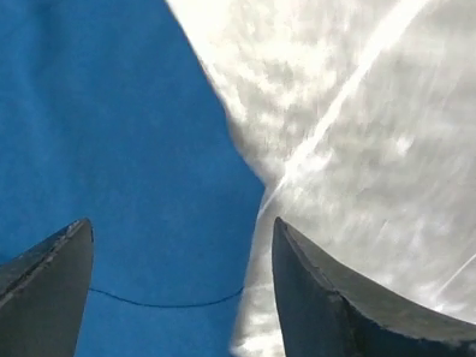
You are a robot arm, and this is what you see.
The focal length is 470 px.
(1) The blue fabric at (60, 103) is on the left or the right of the end effector? Tell me briefly.
Solution: Left!
(2) Going 4.2 centimeters along the direction the fingers point: short of the blue fabric at (60, 103) still?
Solution: yes
